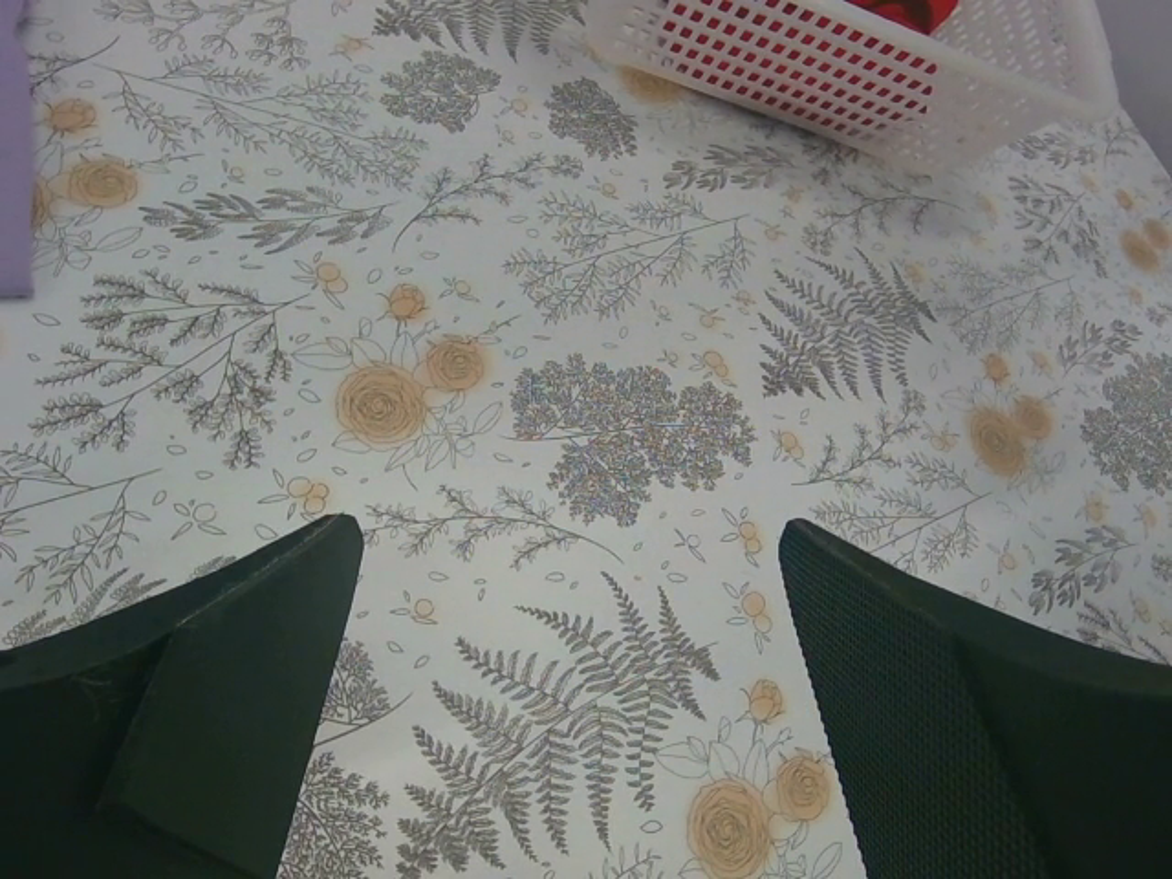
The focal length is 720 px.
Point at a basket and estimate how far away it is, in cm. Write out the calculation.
Location: (922, 101)
Edge pixels: (689, 86), (1114, 86)
Span in pixels = 1114 - 689 = 425 px
Physical span ≈ 25.5 cm
Depth = focal length * physical span / span in pixels = 720 * 25.5 / 425 = 43.2 cm
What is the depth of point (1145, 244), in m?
0.577
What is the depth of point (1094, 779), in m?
0.060
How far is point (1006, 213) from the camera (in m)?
0.530
